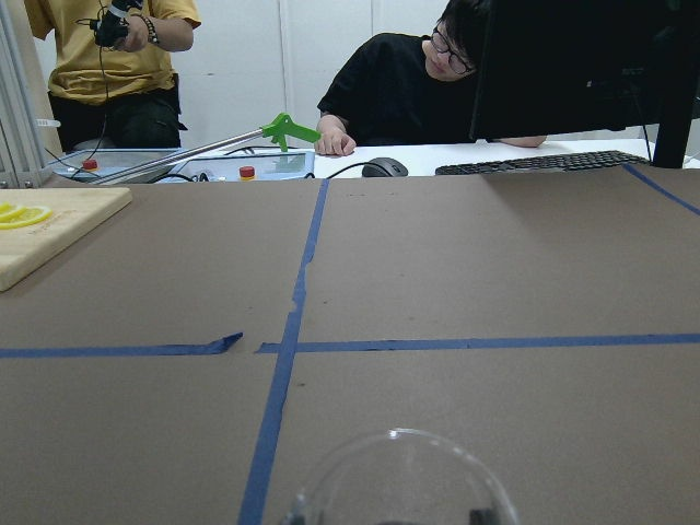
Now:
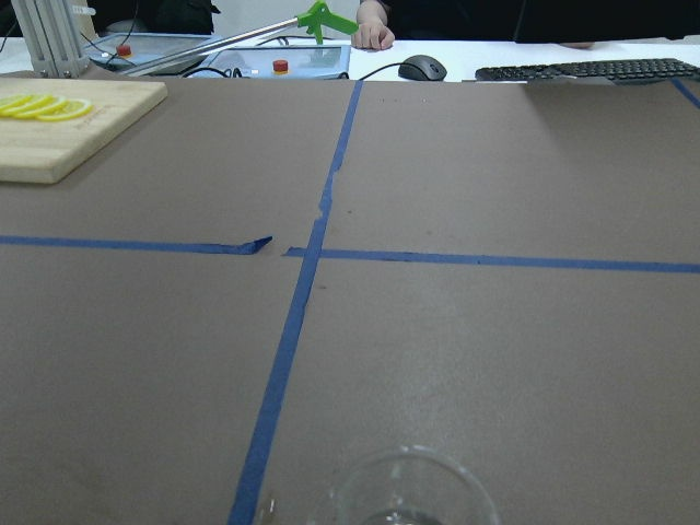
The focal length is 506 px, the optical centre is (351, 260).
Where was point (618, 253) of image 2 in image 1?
[610, 327]
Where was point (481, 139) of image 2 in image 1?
[452, 225]
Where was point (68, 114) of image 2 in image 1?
[25, 221]
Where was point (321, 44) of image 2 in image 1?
[285, 152]
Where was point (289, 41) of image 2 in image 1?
[254, 150]
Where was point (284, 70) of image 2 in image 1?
[251, 175]
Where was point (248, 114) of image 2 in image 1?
[215, 214]
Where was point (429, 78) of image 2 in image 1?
[392, 176]
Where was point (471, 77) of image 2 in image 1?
[432, 174]
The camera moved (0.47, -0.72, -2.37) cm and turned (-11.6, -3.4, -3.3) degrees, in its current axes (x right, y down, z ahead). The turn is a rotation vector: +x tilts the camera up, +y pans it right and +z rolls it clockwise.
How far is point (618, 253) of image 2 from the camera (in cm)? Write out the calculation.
Same point in image 1: (610, 327)
Lens distortion: small
Corrected for the turn = (610, 327) rotated by (11.6, 3.4, 3.3) degrees = (645, 241)
Disparity in x = 645 - 618 = 27 px
Pixels from centre = 645 - 351 = 294 px
Depth = (focal length * move right - pixels from centre * move ahead) / disparity = (506 * 0.47 - 294 * (-2.37)) / 27 = (237.82 - (-696.78)) / 27 = 934.6 / 27 = 34.6 cm
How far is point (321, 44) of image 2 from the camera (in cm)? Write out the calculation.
Same point in image 1: (285, 152)
Lens distortion: small
Corrected for the turn = (285, 152) rotated by (11.6, 3.4, 3.3) degrees = (322, 36)
Disparity in y = 36 - 44 = -8 px, too small to triangulate
Estimated depth: about 113.4 cm
